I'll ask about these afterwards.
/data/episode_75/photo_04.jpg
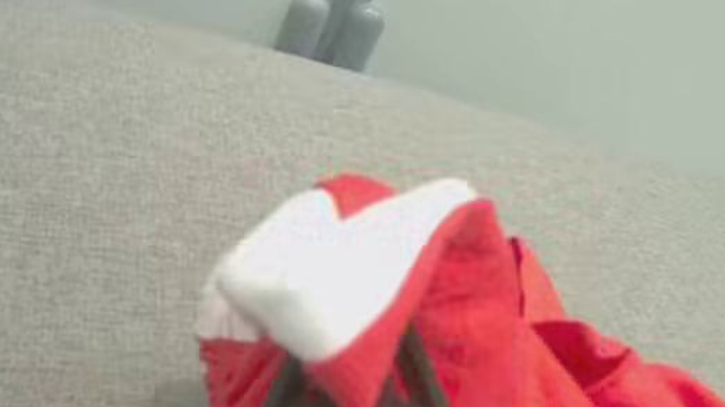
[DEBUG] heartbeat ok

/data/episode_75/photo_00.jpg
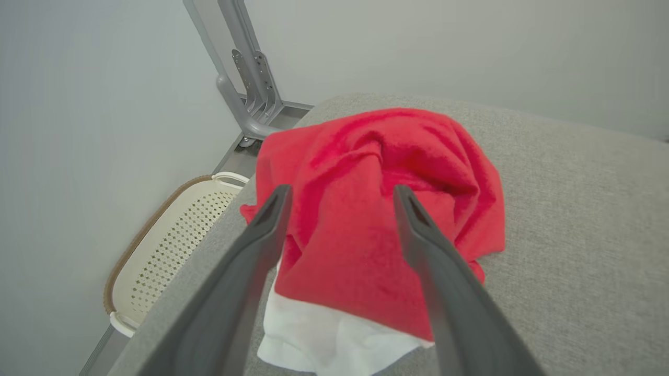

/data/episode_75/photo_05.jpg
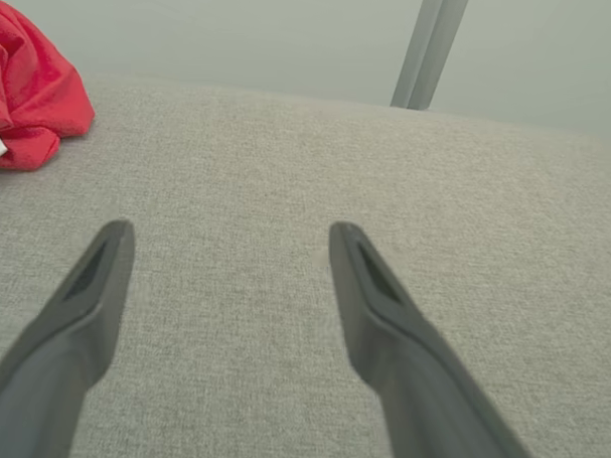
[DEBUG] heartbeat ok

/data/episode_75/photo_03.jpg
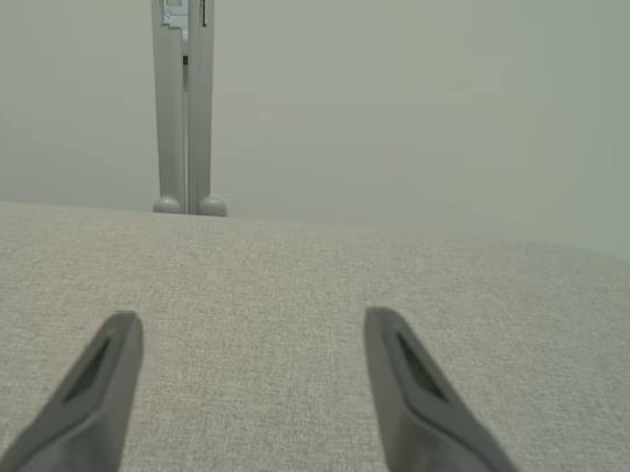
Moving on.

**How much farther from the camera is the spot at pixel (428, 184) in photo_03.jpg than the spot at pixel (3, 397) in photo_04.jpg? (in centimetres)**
62.5

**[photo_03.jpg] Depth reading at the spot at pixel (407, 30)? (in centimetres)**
70.2

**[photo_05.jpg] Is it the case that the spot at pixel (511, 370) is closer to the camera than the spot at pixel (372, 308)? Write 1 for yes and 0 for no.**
0

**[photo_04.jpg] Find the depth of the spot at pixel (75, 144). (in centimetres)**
22.1

